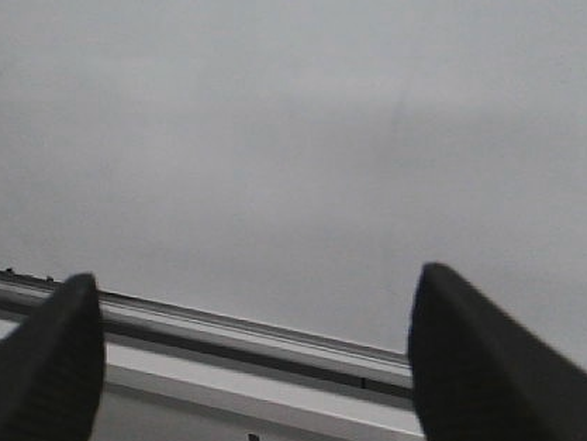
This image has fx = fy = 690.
To be level with the whiteboard at pixel (248, 65), the gripper must still advance 15.8 centimetres.
To aim the arm at the whiteboard at pixel (248, 65), jog it 0.3 centimetres left and 0.2 centimetres up.
